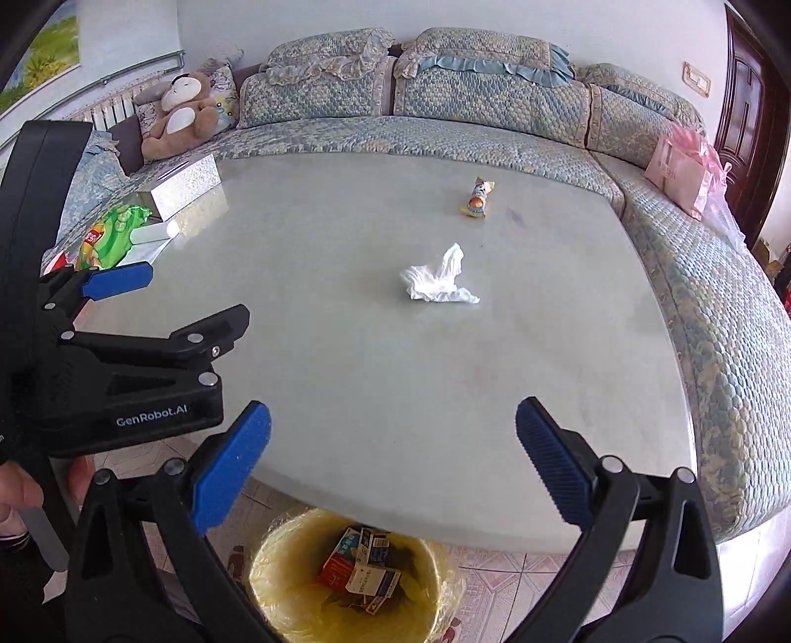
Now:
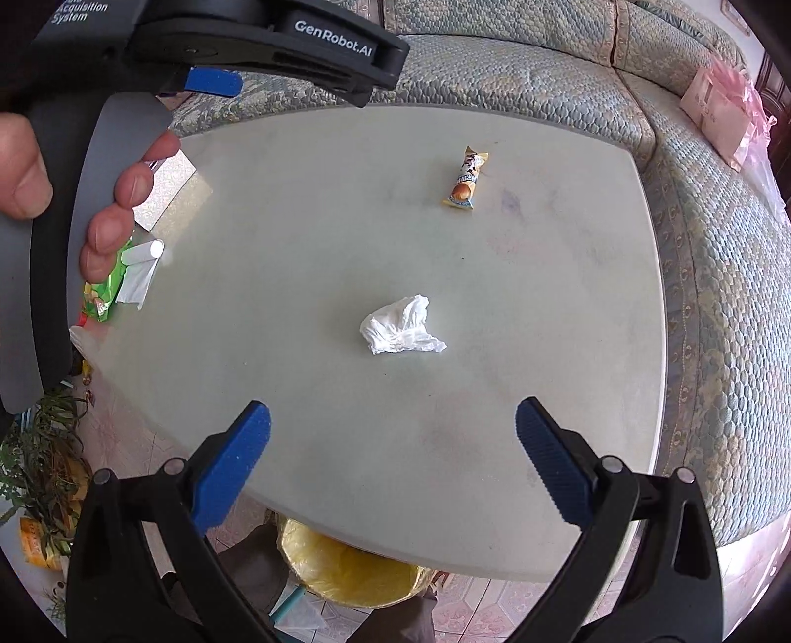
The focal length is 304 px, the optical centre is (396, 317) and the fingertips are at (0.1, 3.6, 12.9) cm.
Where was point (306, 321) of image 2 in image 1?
[336, 279]
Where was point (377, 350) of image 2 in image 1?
[416, 294]
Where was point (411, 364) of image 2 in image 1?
[446, 313]
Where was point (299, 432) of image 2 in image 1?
[334, 372]
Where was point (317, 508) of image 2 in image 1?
[340, 473]
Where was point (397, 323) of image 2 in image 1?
[435, 271]
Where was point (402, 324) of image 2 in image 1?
[441, 271]
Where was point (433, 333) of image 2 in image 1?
[465, 287]
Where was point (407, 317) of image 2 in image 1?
[446, 263]
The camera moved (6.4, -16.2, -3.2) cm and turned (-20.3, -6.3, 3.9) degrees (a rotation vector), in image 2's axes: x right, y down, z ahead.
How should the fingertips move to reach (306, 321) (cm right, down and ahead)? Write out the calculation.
Match in image 1: (336, 279)
Lens distortion: small
With the camera's turn undone = (336, 279) rotated by (20.3, 6.3, -3.9) degrees = (359, 165)
Shift in y = 165 - 321 = -156 px
Pixels from centre = 165 - 317 = -152 px
Depth = (focal length · move down - pixels from centre · move ahead) / shift = (304 · (-16.2) - (-152) · (-3.2)) / (-156) = (-4924.8 - 486.4) / (-156) = -5411.2 / (-156) = 34.7 cm
Right of the camera ≈ -10.5 cm
Down from the camera ≈ 0.4 cm
From the fingertips = (right, down, depth) - fingertips = (-10.5, 0.4, 34.7) - (0.1, 3.6, 12.9) = (-10.6, -3.2, 21.8) cm
If I closed now, would that point be between the fingertips? no
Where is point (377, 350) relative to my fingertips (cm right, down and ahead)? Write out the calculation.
Match in image 1: (416, 294)
Lens distortion: small
With the camera's turn undone = (416, 294) rotated by (20.3, 6.3, -3.9) degrees = (448, 174)
Shift in y = 174 - 350 = -176 px
Pixels from centre = 174 - 317 = -143 px
Depth = (focal length · move down - pixels from centre · move ahead) / shift = (304 · (-16.2) - (-143) · (-3.2)) / (-176) = (-4924.8 - 457.6) / (-176) = -5382.4 / (-176) = 30.6 cm
Right of the camera = (x - centre x) · depth / focal length = (377 - 396) · 30.6 / 304 = -1.9 cm
Down from the camera = (y - centre y) · depth / focal length = (350 - 317) · 30.6 / 304 = 3.3 cm
From the fingertips = (right, down, depth) - fingertips = (-1.9, 3.3, 30.6) - (0.1, 3.6, 12.9) = (-2.0, -0.3, 17.7) cm
If I closed now, would that point be between the fingertips? no
